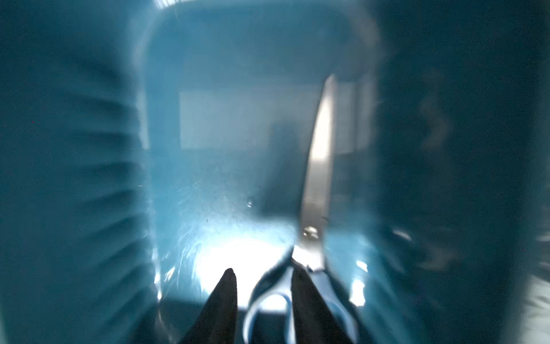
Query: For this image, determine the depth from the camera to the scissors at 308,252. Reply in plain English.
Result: The estimated depth of the scissors at 308,252 from the camera is 11.6 cm.
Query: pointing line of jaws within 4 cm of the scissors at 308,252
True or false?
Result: true
